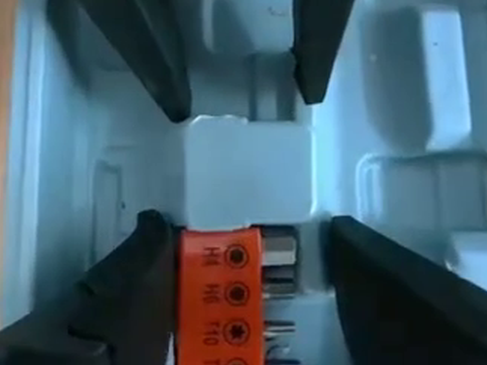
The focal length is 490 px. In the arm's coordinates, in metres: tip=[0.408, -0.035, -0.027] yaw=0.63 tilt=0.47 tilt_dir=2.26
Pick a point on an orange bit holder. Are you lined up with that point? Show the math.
Orange bit holder: pixel (225, 340)
Where the gripper would land: (259, 241)
Gap right in the image ≈ -0.007 m
Gap up in the image ≈ -0.017 m
Image right, in the arm's axes = (cos(yaw), sin(yaw)) = (cos(0.63), sin(0.63)) = (0.808, 0.589)
Image up, in the arm's axes = (-sin(yaw), cos(yaw)) = (-0.589, 0.808)
Move = gap right × image right + gap up × image up = -0.007 × (0.808, 0.589) + (-0.017) × (-0.589, 0.808) = (0.004, -0.018) m
Target = tip + move = (0.408, -0.035) + (0.004, -0.018) = (0.412, -0.053) m
Length of the move = √(0.004² + (-0.018)²) = 0.018 m
Lined up (within 0.02 m)? 0.018 < 0.02, so yes
